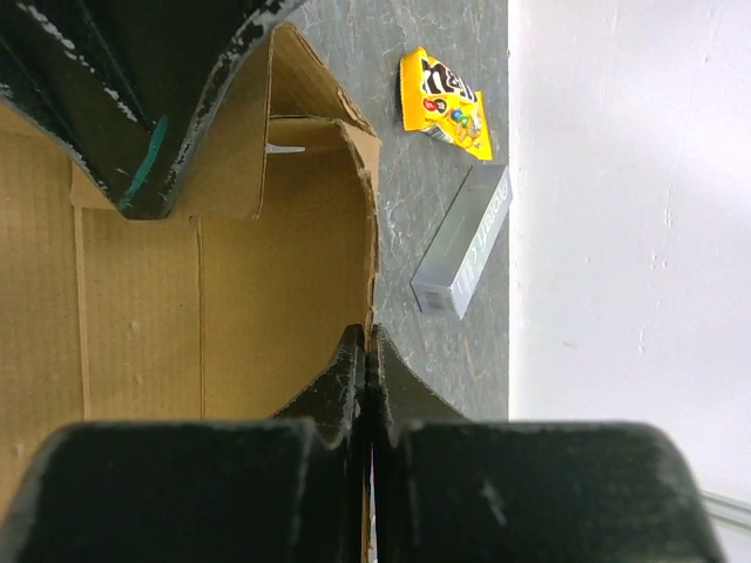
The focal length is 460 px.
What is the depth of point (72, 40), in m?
0.083
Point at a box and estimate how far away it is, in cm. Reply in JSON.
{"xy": [444, 282], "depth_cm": 37.9}
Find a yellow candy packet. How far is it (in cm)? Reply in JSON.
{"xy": [441, 108], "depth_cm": 33.4}
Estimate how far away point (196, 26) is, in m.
0.079
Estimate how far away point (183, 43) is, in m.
0.082
